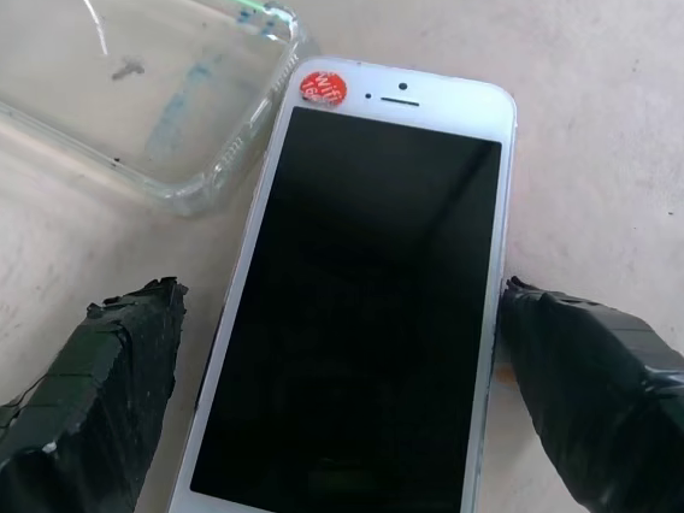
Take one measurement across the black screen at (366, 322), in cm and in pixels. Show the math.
True size: about 4.8 cm
Edge pixels: (243, 292), (477, 350)
Size in pixels = sqrt((477 - 243)^2 + (350 - 292)^2) = 241 px
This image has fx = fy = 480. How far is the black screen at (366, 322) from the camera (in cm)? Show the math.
Distance from the camera = focal length * true size / size in pixels = 480 * 4.8 / 241 = 9.6 cm
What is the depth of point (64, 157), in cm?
12.2
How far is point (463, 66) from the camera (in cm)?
12.8
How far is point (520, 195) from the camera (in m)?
0.115
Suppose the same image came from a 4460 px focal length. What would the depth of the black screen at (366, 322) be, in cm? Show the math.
Distance from the camera = focal length * true size / size in pixels = 4460 * 4.8 / 241 = 88.8 cm
